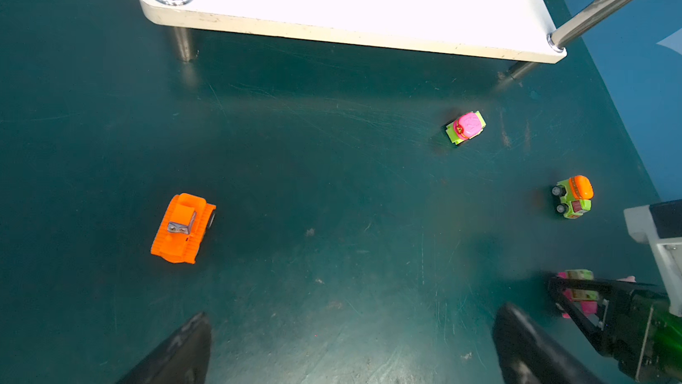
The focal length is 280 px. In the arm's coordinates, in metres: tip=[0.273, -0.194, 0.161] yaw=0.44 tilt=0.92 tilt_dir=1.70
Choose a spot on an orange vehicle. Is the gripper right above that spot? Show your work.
Orange vehicle: at (188, 217)
Spot straight below the gripper: (276, 300)
Offset right in the image ≈ -0.068 m
Offset up in the image ≈ 0.051 m
Image right, in the arm's axes = (cos(yaw), sin(yaw)) = (cos(0.44), sin(0.44)) = (0.905, 0.426)
Image up, in the arm's axes = (-sin(yaw), cos(yaw)) = (-0.426, 0.905)
Move = offset right * image right + offset up * image up = -0.068 * (0.905, 0.426) + 0.051 * (-0.426, 0.905) = (-0.083, 0.017) m
New position = tip + move = (0.273, -0.194) + (-0.083, 0.017) = (0.190, -0.177) m
Distance to move = sqrt((-0.083)^2 + 0.017^2) = 0.085 m
Lined up (within 0.02 m)? 0.085 >= 0.02, so no
